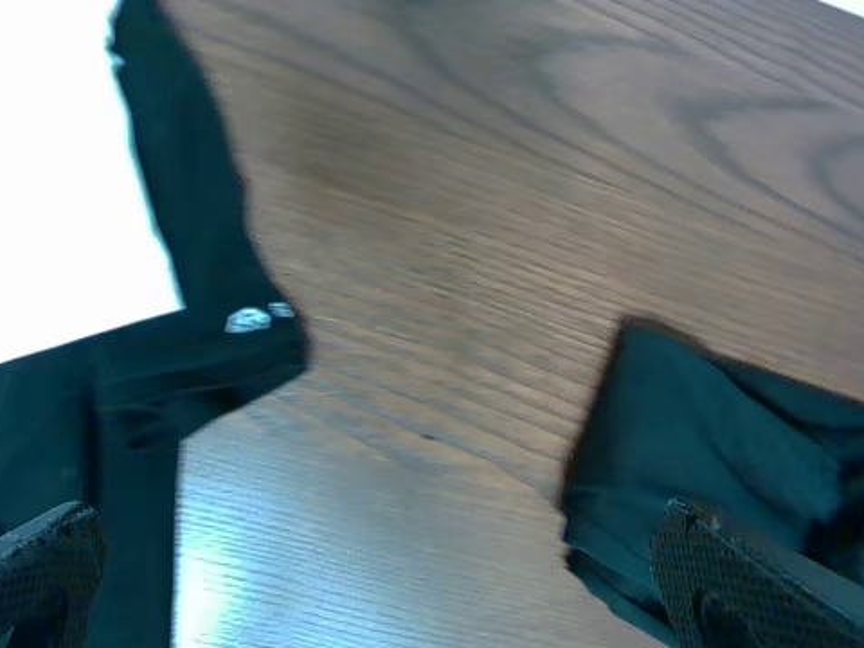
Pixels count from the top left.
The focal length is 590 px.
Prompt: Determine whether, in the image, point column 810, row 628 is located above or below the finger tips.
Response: below

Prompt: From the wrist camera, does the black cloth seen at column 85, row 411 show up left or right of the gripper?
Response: left

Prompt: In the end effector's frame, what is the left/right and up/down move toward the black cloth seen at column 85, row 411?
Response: 146 millimeters to the left, 93 millimeters down

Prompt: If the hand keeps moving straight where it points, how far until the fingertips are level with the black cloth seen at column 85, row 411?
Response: about 168 millimeters

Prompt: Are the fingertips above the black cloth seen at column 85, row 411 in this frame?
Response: no

